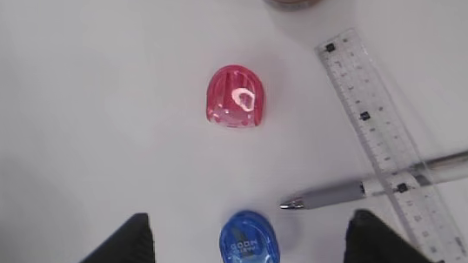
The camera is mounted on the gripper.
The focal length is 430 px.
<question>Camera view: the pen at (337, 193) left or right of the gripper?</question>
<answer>right</answer>
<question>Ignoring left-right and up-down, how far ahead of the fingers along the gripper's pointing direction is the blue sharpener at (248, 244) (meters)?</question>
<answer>approximately 0.125 meters</answer>
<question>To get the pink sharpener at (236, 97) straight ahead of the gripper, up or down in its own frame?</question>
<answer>down</answer>
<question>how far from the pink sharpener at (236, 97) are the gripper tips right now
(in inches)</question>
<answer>approximately 6.5 inches</answer>
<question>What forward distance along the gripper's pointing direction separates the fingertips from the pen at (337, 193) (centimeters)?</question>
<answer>approximately 13.6 centimeters</answer>
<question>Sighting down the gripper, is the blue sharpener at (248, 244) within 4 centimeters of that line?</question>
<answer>nope</answer>
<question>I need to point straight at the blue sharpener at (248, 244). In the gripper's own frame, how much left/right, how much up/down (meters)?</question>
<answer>right 0.002 meters / down 0.108 meters</answer>
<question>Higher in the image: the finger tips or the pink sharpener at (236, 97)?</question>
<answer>the pink sharpener at (236, 97)</answer>
